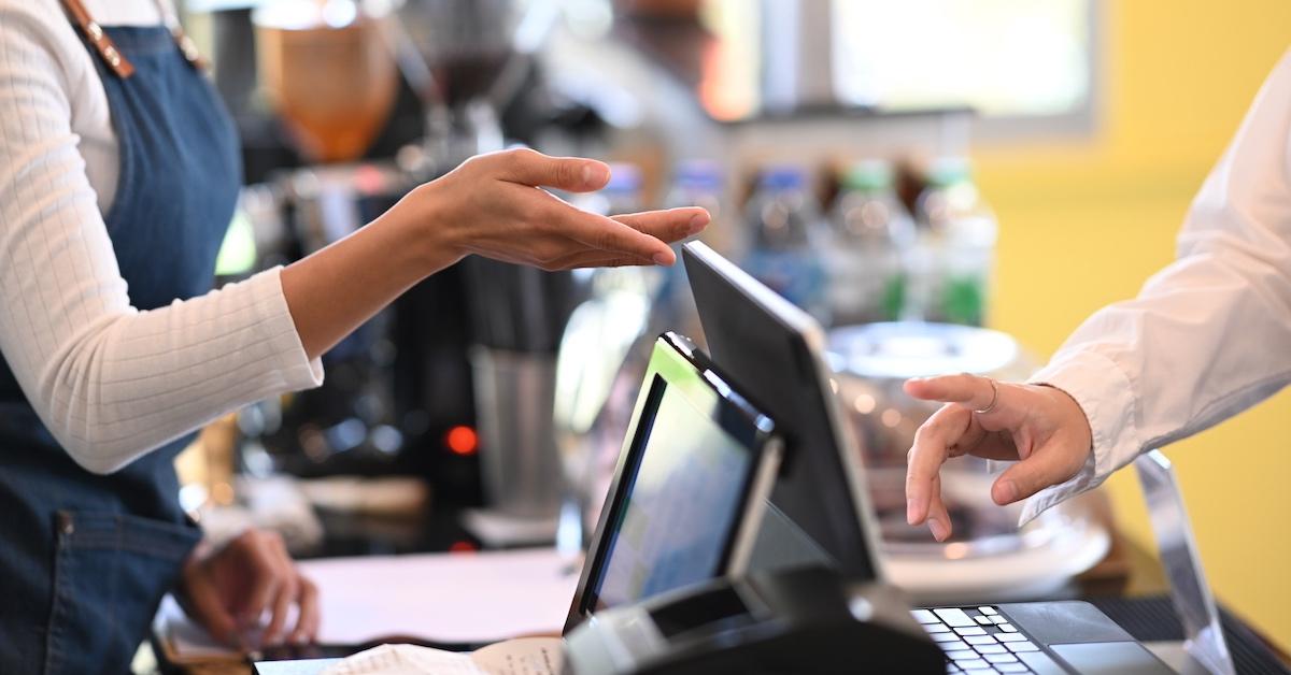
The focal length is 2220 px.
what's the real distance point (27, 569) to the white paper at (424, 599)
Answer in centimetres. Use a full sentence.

The actual distance between point (27, 569) and the white paper at (424, 599) is close to 35.2cm.

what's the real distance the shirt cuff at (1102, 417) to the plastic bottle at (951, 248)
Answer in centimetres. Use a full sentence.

The actual distance between the shirt cuff at (1102, 417) and the plastic bottle at (951, 248) is close to 112.4cm.

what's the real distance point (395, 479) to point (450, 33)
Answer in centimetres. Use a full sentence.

The actual distance between point (395, 479) and point (450, 33) is close to 44.5cm.

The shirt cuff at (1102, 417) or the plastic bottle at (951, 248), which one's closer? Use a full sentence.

Of the plastic bottle at (951, 248) and the shirt cuff at (1102, 417), nearest the camera position is the shirt cuff.

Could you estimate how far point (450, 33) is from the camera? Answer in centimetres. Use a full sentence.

Seen from the camera, point (450, 33) lies at a depth of 209.7cm.

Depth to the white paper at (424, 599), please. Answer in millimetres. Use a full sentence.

Measured from the camera, the white paper at (424, 599) is 1588mm away.

